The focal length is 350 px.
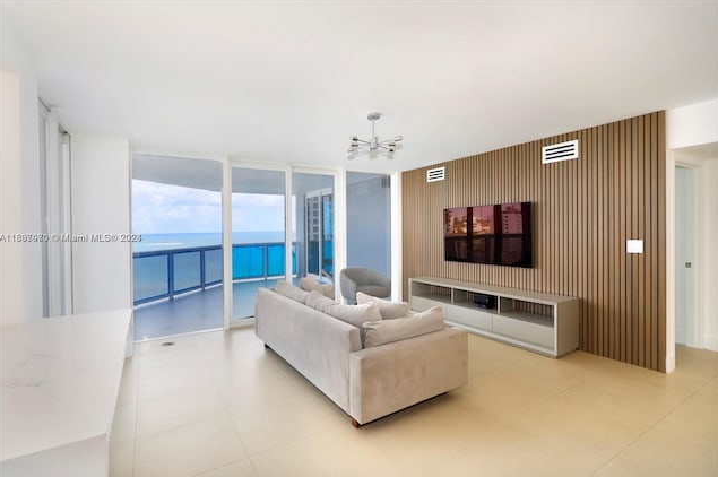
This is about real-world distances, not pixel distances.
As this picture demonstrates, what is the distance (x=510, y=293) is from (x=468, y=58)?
306 cm

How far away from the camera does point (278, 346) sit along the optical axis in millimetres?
3740

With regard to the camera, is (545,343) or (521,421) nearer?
(521,421)

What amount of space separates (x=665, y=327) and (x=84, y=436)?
4.46 metres

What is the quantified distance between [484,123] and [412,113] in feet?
2.93

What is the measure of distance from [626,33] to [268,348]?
4271 mm

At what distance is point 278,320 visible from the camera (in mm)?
3750

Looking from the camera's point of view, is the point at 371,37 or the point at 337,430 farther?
the point at 337,430

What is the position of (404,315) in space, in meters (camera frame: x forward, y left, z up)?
(3.10, -0.39, -0.68)

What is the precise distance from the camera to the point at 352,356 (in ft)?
8.33

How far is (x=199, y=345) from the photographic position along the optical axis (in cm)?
445

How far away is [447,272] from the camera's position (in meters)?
5.83

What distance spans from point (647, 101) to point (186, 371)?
5.06m

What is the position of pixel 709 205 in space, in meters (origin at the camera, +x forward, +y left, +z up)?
(4.05, -3.99, 0.38)

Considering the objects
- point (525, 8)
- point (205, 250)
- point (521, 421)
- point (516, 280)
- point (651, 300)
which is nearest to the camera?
point (525, 8)

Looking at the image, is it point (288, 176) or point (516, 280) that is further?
point (288, 176)

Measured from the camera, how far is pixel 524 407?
2.82 metres

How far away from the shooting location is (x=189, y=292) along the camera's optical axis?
6.43 m

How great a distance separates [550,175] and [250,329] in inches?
180

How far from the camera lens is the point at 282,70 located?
2.52 meters

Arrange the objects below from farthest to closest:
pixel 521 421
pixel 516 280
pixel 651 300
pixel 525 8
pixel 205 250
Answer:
pixel 205 250
pixel 516 280
pixel 651 300
pixel 521 421
pixel 525 8

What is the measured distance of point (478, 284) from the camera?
17.1 feet

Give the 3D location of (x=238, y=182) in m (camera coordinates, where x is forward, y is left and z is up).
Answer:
(5.45, 1.86, 0.86)
